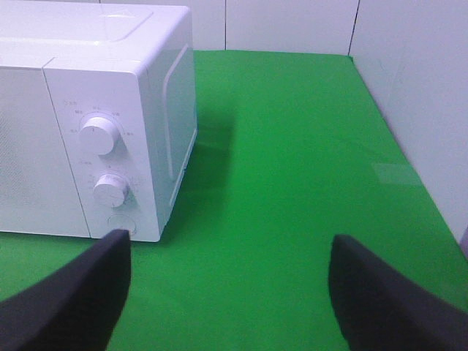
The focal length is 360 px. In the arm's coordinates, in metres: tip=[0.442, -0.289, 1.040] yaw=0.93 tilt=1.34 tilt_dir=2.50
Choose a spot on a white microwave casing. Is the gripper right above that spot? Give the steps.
White microwave casing: at (98, 115)
Where the gripper would land: below the picture
Error right in the picture: about -0.133 m
Error up in the picture: about 0.257 m
Picture right, in the arm's axes = (cos(yaw), sin(yaw)) = (cos(0.93), sin(0.93)) = (0.598, 0.802)
Picture up, in the arm's axes = (-sin(yaw), cos(yaw)) = (-0.802, 0.598)
Move = error right * picture right + error up * picture up = -0.133 * (0.598, 0.802) + 0.257 * (-0.802, 0.598) = (-0.286, 0.047) m
Goal = tip + move = (0.442, -0.289) + (-0.286, 0.047) = (0.156, -0.242) m
Distance to move = sqrt((-0.286)^2 + 0.047^2) = 0.290 m
Lined up (within 0.02 m)? 0.290 >= 0.02, so no
